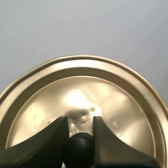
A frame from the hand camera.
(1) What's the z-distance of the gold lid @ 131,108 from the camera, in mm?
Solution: 140
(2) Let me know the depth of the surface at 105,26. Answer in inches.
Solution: 14.4
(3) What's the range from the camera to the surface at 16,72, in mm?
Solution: 324
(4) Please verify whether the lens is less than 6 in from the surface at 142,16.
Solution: No.
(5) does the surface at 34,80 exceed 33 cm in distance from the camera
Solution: No.
